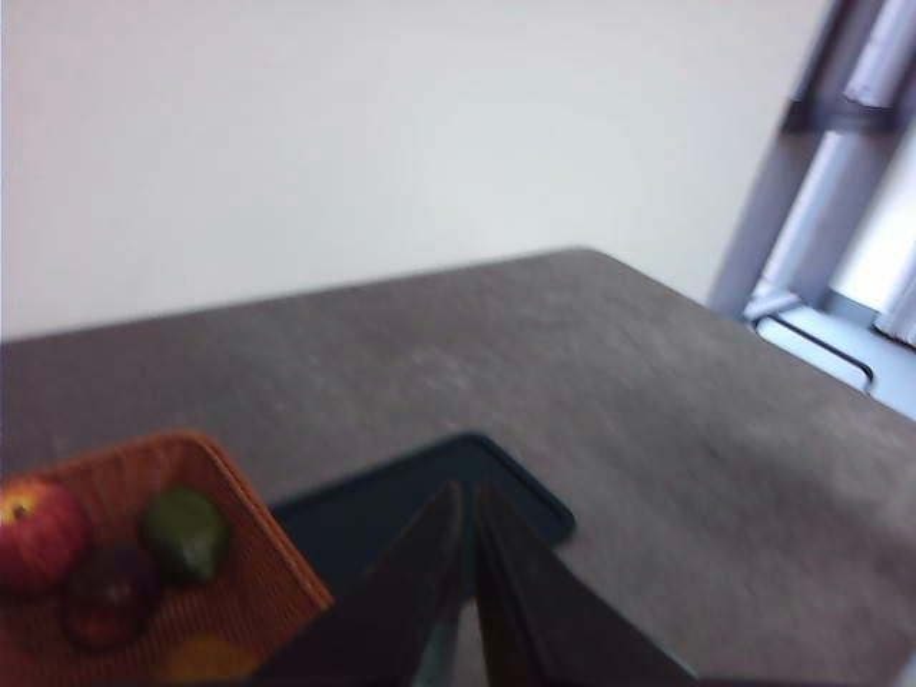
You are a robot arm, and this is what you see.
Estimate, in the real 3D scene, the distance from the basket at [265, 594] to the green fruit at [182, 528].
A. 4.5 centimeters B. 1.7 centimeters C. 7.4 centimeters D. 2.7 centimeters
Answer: C
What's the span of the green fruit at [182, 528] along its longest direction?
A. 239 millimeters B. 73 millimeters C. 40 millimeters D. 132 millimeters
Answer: B
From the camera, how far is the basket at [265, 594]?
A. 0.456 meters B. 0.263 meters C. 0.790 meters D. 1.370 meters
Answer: A
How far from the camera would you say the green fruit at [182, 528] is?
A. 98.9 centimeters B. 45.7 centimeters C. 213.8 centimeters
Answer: B
